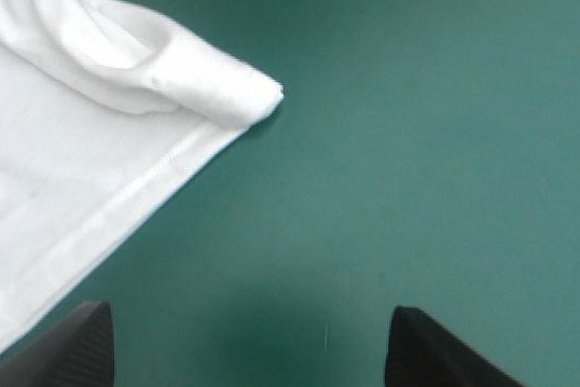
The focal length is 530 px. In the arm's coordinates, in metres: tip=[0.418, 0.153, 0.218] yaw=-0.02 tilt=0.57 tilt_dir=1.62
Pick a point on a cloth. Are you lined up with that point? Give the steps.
Cloth: pixel (59, 108)
Going straight down, the gripper lands at: (258, 328)
Error right in the image ≈ -0.104 m
Error up in the image ≈ 0.110 m
Image right, in the arm's axes = (cos(yaw), sin(yaw)) = (cos(-0.02), sin(-0.02)) = (1.000, -0.020)
Image up, in the arm's axes = (-sin(yaw), cos(yaw)) = (0.020, 1.000)
Move = error right × image right + error up × image up = -0.104 × (1.000, -0.020) + 0.110 × (0.020, 1.000) = (-0.102, 0.112) m
Goal = tip + move = (0.418, 0.153) + (-0.102, 0.112) = (0.316, 0.265) m
Length of the move = √((-0.102)² + 0.112²) = 0.151 m
Lined up (within 0.02 m)? 0.151 ≥ 0.02, so no
